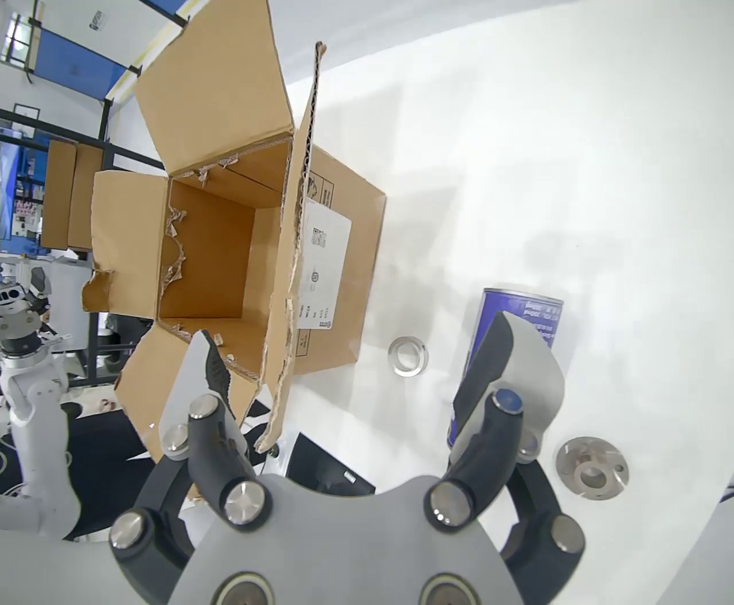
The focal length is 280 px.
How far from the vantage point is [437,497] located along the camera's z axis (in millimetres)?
57

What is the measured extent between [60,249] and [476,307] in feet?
3.45

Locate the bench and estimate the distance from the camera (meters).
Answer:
[543,144], 0.266 meters

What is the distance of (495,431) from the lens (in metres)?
0.07

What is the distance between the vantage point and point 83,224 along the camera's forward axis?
736mm

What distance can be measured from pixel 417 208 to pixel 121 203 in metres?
0.46

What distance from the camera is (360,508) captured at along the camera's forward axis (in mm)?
57

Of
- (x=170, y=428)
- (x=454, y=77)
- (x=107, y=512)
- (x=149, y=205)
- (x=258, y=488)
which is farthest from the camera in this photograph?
(x=107, y=512)

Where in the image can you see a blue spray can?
(519, 311)

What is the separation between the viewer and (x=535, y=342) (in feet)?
0.28

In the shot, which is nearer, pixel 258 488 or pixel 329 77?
pixel 258 488

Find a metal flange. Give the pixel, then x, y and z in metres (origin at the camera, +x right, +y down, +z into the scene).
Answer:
(591, 467), at (0.200, 0.148, 0.234)

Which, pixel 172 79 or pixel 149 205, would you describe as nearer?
pixel 172 79

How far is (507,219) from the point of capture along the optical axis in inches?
11.26

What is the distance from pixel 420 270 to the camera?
34.5 cm

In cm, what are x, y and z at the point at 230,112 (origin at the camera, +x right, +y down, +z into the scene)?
(-13.8, -19.3, 27.9)

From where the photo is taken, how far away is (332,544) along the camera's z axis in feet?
0.18

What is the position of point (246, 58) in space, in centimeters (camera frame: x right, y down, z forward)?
(-10.3, -21.1, 23.2)

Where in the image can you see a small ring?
(407, 354)

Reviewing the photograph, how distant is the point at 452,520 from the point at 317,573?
2.8 cm

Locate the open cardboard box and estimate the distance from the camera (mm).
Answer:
(218, 103), 284 mm

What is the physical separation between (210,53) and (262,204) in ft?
0.85
